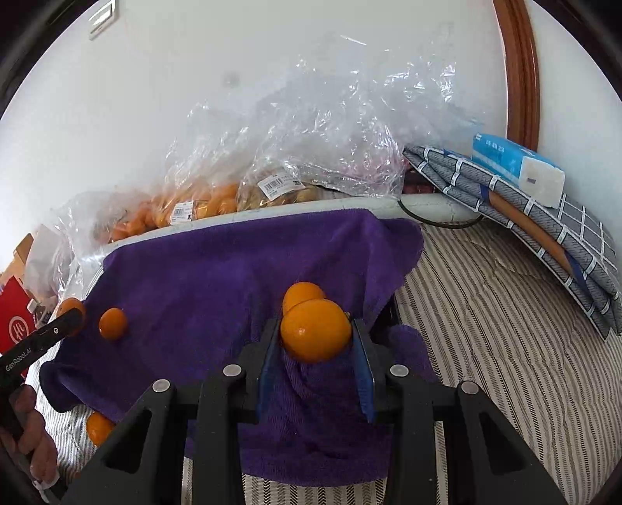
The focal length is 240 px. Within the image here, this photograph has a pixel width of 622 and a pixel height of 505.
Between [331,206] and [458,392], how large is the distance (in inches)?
8.21

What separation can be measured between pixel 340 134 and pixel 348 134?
0.044 ft

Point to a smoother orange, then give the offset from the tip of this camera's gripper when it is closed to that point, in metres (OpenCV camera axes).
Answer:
(316,330), offset (-0.001, -0.008, -0.028)

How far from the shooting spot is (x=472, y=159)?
30.8 cm

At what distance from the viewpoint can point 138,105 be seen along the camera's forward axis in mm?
270

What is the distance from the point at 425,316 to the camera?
0.544 feet

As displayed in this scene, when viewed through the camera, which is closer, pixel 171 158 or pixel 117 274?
pixel 117 274

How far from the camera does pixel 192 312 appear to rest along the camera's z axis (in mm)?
193

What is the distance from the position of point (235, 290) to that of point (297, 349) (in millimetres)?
120

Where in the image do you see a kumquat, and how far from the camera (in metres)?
(113, 323), 0.165 metres

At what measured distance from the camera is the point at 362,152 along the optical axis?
9.49 inches

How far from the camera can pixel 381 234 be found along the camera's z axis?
0.189 meters

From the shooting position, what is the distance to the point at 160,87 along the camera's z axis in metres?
0.263

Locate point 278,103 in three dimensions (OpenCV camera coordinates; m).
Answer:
(-0.053, -0.230, 0.284)

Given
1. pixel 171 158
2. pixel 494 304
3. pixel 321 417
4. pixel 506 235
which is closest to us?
pixel 321 417

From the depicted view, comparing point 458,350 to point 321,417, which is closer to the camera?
point 321,417

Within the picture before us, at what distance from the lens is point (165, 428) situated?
0.047 meters

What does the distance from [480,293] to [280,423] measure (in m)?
0.183

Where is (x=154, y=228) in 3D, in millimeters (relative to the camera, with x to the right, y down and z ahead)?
(-278, -62, 343)
